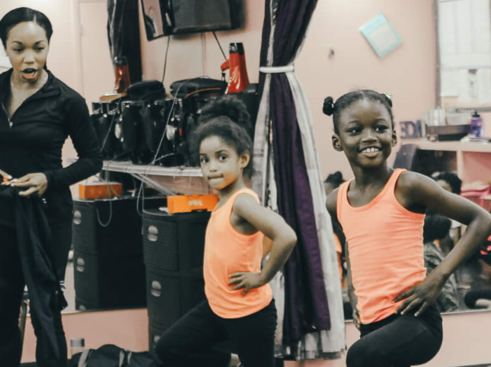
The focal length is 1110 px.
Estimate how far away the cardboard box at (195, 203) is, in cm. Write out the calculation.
Edge pixels: (166, 204), (217, 202)
Real size ≈ 20.1 cm
Size in the image = √((217 - 166)² + (204 - 202)²) = 51 px
Distance = focal length · real size / size in the image = 1110 · 20.1 / 51 = 437.5 cm
